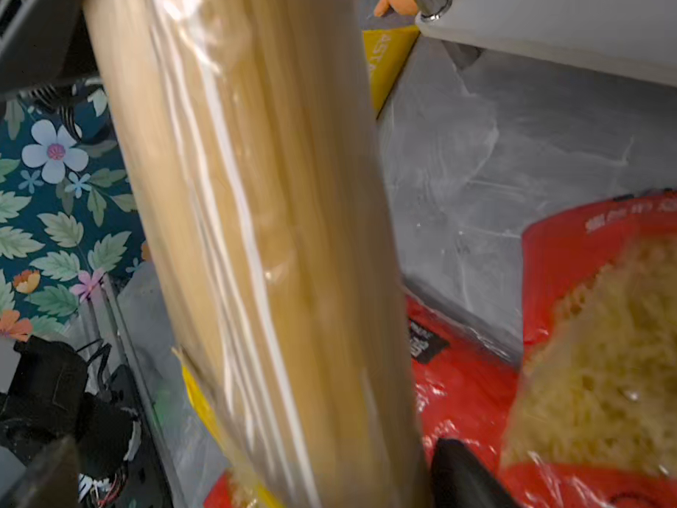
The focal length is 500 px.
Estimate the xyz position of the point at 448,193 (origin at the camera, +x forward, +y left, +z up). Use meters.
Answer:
(0.439, -0.089, 0.051)

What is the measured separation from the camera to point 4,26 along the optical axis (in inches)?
4.31

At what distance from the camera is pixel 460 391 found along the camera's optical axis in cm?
30.9

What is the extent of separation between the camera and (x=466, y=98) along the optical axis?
48.3 cm

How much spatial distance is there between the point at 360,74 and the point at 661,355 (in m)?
0.209

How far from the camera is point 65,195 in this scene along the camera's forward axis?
673 millimetres

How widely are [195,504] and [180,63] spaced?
0.434 metres

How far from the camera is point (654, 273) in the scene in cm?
25.5

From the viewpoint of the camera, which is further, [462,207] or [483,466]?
[462,207]

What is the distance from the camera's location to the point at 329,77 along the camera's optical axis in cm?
6.9

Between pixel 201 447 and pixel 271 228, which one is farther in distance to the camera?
pixel 201 447

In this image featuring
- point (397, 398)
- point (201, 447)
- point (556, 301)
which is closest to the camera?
point (397, 398)

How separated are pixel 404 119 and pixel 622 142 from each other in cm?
19.9

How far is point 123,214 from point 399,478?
29.09 inches

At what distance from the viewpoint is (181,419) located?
0.486 meters

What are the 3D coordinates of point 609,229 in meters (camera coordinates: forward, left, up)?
(0.284, -0.135, 0.014)

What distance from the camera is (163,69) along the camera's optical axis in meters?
0.069

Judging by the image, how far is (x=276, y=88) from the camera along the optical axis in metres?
0.065

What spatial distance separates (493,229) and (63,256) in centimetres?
61.2

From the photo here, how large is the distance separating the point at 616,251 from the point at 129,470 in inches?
17.13

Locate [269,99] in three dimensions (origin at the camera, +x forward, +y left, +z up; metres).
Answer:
(0.066, 0.009, 0.020)

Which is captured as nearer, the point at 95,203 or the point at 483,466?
the point at 483,466

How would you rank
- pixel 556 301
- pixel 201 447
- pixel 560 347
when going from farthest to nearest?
pixel 201 447, pixel 556 301, pixel 560 347
